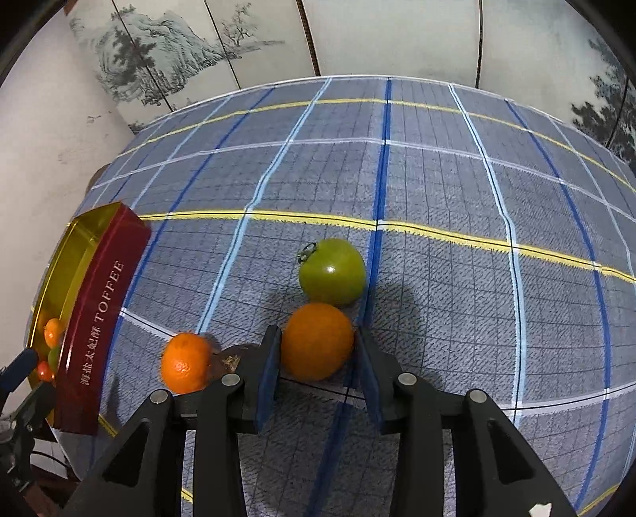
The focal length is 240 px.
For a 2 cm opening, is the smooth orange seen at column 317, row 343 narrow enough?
no
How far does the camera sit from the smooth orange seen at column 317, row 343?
9.9 cm
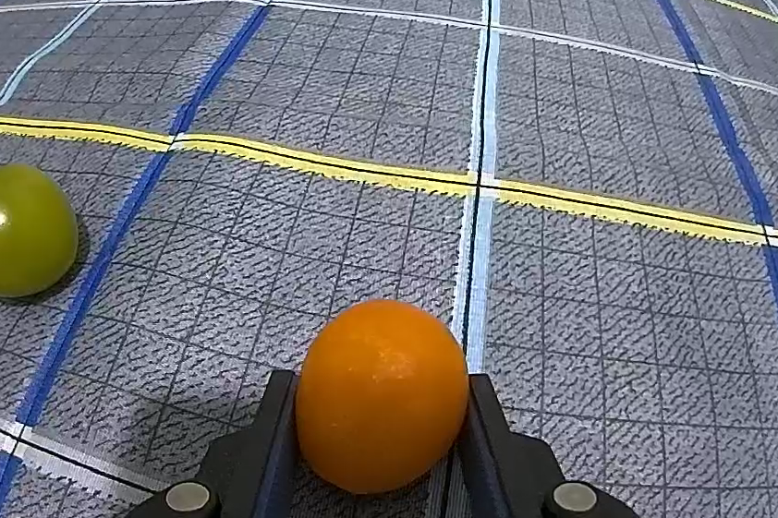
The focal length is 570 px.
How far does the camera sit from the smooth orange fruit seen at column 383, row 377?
9.7 cm
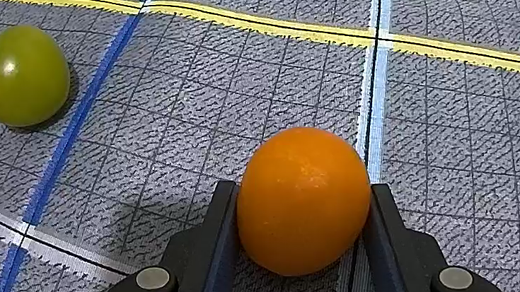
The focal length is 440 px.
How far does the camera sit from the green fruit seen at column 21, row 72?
12.6 cm
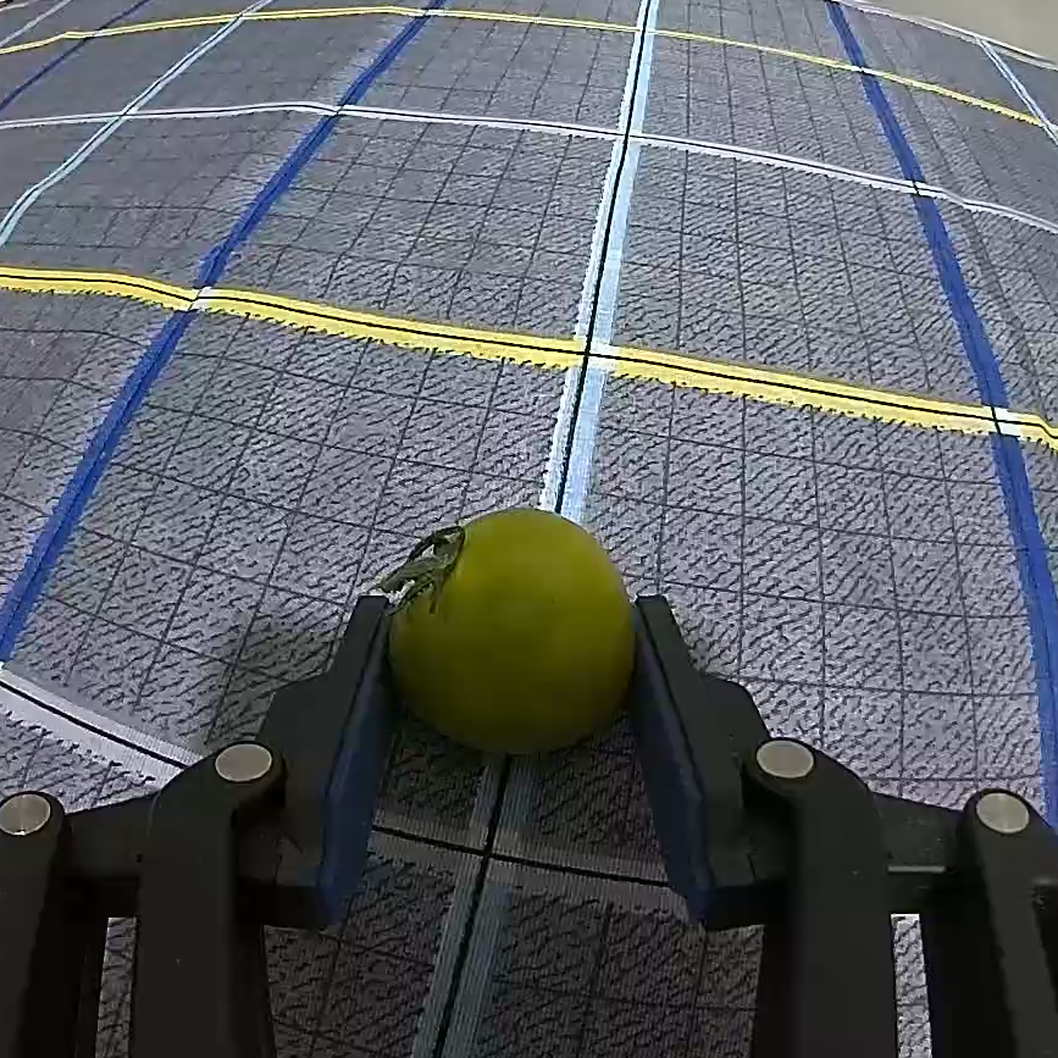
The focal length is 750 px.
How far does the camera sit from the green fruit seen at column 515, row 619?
9.7 cm
